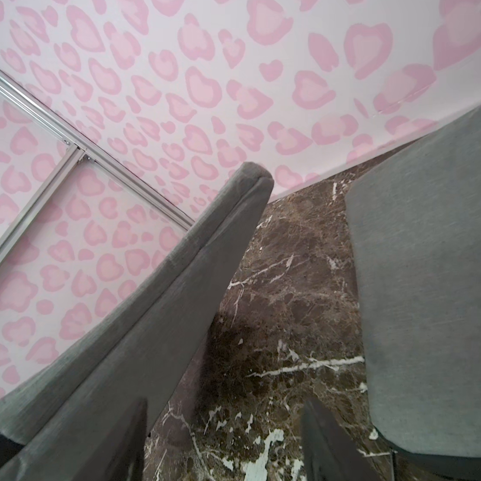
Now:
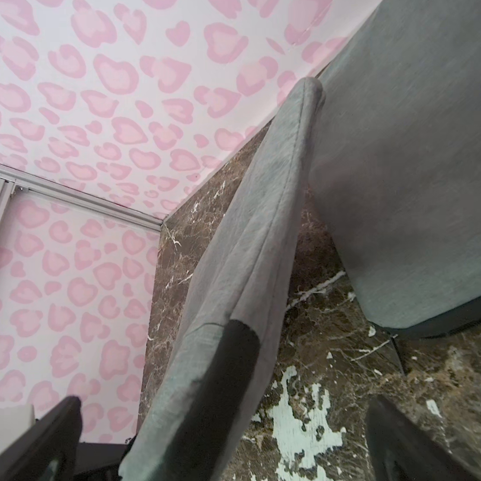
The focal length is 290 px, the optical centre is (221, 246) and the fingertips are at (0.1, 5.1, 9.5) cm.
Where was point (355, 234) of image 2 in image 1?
[385, 328]
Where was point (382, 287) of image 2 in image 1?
[398, 397]
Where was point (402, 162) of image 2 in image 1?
[458, 274]
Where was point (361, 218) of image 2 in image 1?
[396, 314]
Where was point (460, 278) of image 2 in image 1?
out of view
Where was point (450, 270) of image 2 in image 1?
[479, 415]
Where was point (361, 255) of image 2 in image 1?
[385, 353]
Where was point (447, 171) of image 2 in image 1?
out of view
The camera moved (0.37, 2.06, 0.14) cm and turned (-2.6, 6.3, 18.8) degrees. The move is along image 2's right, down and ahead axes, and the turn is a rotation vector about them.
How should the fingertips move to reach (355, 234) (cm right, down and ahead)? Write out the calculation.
Match in image 1: (385, 328)
Lens distortion: small, but non-square pixels can throw off triangulation
Depth by eye ≈ 27.6 cm
Right of the camera = (x - centre x) * depth / focal length = (355 - 221) * 27.6 / 290 = 12.8 cm
Down from the camera = (y - centre y) * depth / focal length = (234 - 246) * 27.6 / 290 = -1.1 cm
Offset = (right, down, depth) - fingertips = (12.8, -1.1, 27.6) - (0.1, 5.1, 9.5) = (12.7, -6.2, 18.1) cm
Would closing now pinch that exact spot? no
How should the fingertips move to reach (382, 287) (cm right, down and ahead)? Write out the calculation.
Match in image 1: (398, 397)
Lens distortion: small, but non-square pixels can throw off triangulation
Depth by eye ≈ 23.8 cm
Right of the camera ≈ 13.2 cm
Down from the camera ≈ 3.1 cm
Offset = (right, down, depth) - fingertips = (13.2, 3.1, 23.8) - (0.1, 5.1, 9.5) = (13.1, -2.0, 14.3) cm
Would closing now pinch that exact spot? no
